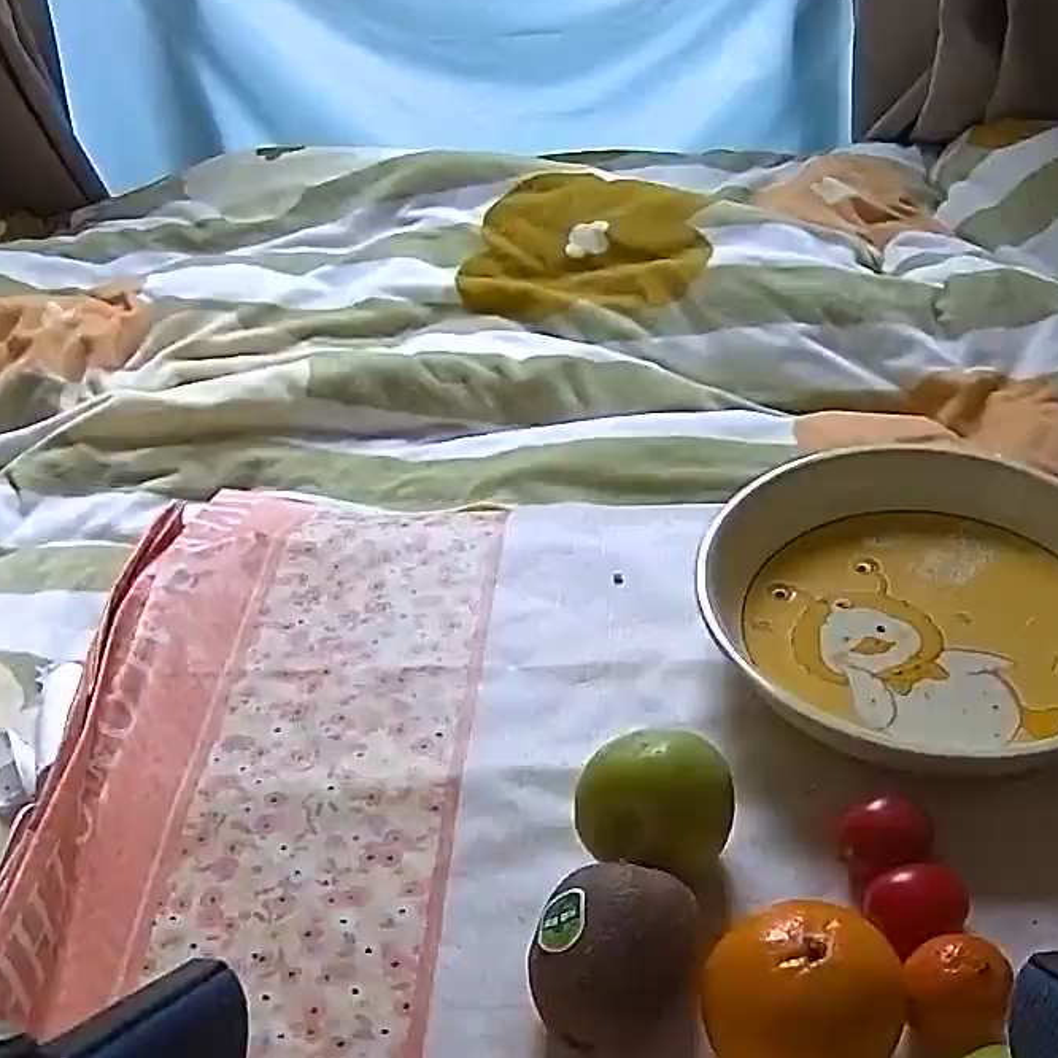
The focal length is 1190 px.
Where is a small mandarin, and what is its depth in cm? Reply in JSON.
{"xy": [957, 992], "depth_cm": 34.4}
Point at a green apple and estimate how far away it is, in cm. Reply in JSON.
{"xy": [655, 801], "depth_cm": 38.7}
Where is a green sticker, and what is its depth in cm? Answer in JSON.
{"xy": [564, 922], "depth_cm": 35.9}
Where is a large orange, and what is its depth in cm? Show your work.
Location: (801, 1000)
Edge pixels: (700, 1014), (908, 990)
Apparent span = √((908 − 700)² + (1014 − 990)²) = 209 px
True span ≈ 6.2 cm
Depth = focal length × true span / apparent span = 1190 × 6.2 / 209 = 35.3 cm
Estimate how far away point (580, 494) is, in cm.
89.0
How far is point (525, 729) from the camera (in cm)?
47.1
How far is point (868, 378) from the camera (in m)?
0.970
